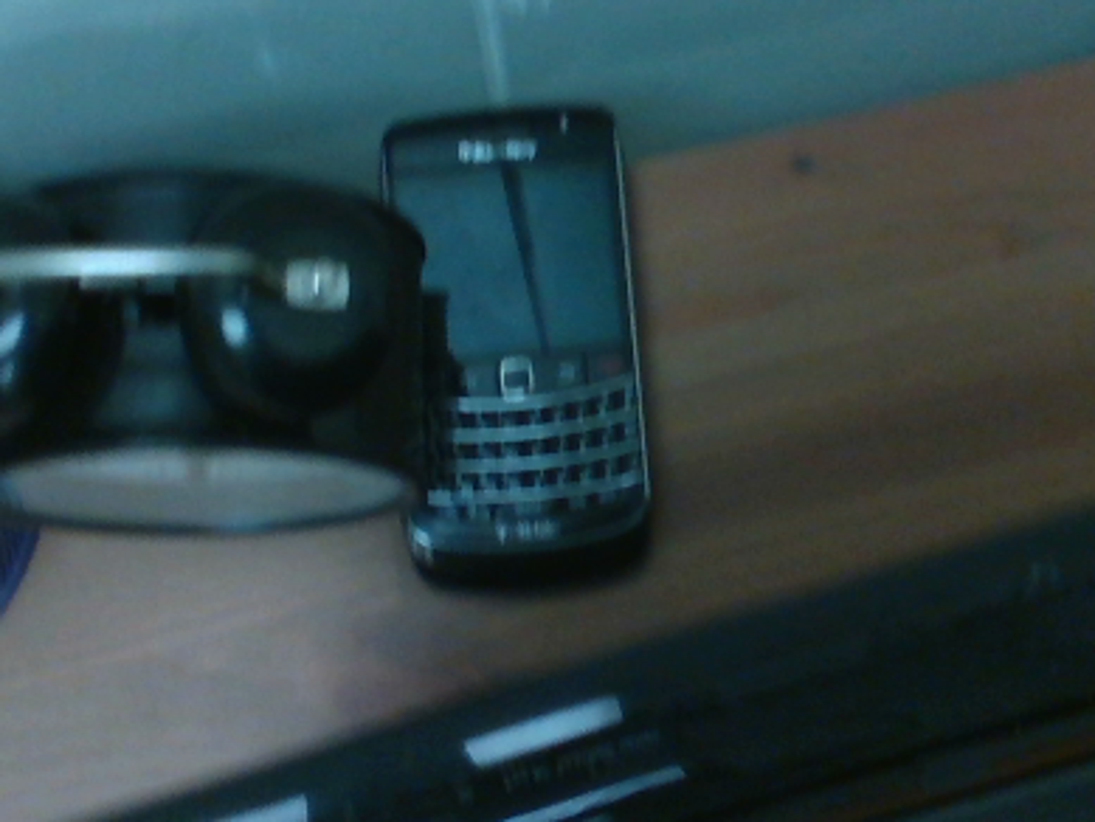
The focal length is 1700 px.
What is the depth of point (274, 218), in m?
0.289
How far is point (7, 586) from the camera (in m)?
0.371
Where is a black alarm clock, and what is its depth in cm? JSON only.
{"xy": [161, 347], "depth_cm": 29.2}
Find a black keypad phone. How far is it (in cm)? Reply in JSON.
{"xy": [519, 347], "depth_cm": 36.5}
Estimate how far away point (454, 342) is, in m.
0.366
